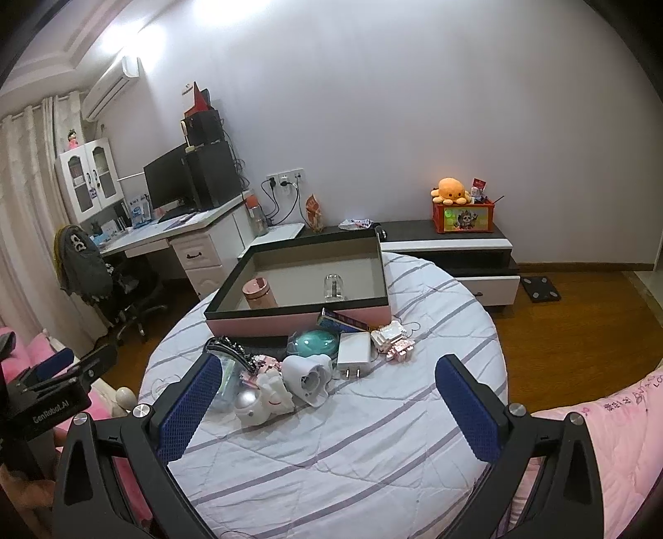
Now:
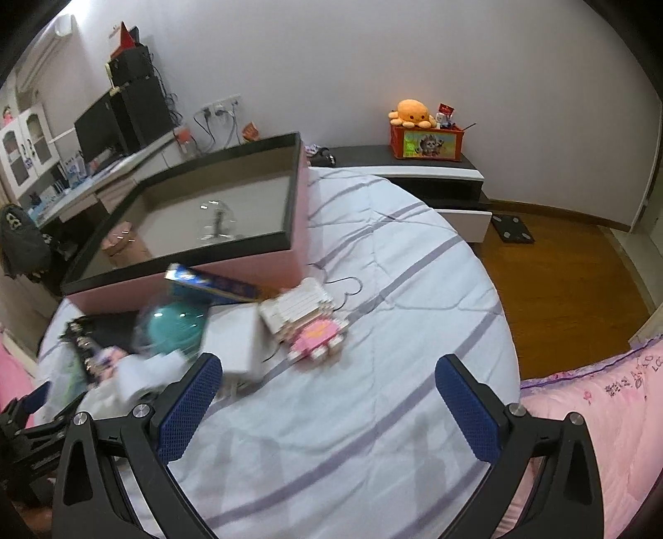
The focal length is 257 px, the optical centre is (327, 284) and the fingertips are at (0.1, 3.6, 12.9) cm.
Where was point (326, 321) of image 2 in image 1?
[405, 340]
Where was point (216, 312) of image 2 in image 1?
[346, 335]
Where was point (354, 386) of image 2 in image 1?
[417, 371]
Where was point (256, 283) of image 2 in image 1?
[366, 322]
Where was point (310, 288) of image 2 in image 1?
[396, 325]
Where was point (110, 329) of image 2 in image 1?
[253, 346]
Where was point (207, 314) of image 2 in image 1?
[339, 337]
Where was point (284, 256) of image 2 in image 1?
[383, 309]
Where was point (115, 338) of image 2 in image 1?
[260, 351]
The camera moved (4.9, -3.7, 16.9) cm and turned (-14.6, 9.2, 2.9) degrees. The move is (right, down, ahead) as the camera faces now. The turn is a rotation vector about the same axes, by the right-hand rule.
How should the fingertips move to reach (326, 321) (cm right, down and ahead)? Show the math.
Same point in image 1: (405, 340)
Lens distortion: too large to triangulate
Depth: about 15.6 cm
Right of the camera = (x - centre x) * depth / focal length = (326 - 327) * 15.6 / 257 = -0.1 cm
Down from the camera = (y - centre y) * depth / focal length = (321 - 284) * 15.6 / 257 = 2.2 cm
Offset = (right, down, depth) - fingertips = (-0.1, 2.2, 15.6) - (0.1, 3.6, 12.9) = (-0.2, -1.4, 2.7) cm
Would closing now pinch that exact spot? no
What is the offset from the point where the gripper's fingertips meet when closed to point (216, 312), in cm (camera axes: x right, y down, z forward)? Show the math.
Same point in image 1: (346, 335)
Lens distortion: too large to triangulate
Depth: about 16.7 cm
Right of the camera: about -7.7 cm
Down from the camera: about 2.0 cm
Offset = (right, down, depth) - fingertips = (-7.7, 2.0, 16.7) - (0.1, 3.6, 12.9) = (-7.8, -1.6, 3.8) cm
Would closing now pinch that exact spot? no
